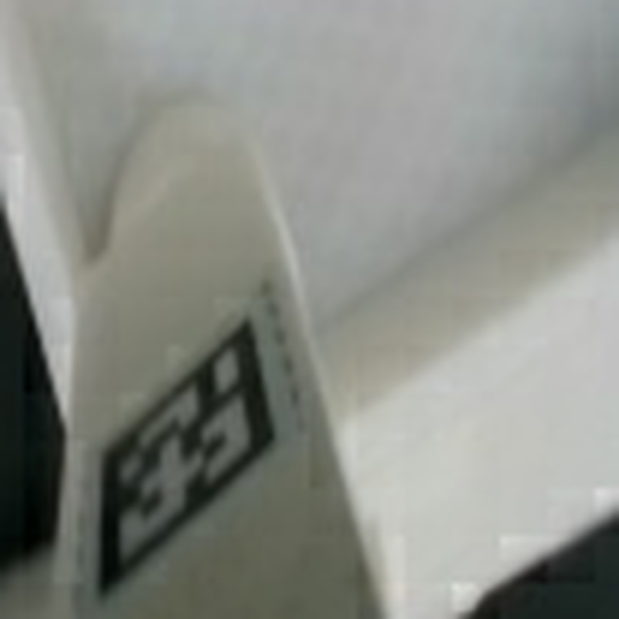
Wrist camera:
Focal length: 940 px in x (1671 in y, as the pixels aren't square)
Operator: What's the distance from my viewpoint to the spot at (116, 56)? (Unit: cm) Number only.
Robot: 16.8
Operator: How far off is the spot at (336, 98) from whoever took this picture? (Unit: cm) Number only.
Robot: 17.8
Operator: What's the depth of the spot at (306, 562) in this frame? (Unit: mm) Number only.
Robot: 80
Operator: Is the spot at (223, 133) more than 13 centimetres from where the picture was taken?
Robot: yes
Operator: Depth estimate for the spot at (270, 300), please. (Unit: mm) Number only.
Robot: 111
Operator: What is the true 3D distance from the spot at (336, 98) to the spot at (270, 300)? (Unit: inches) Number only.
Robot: 2.8
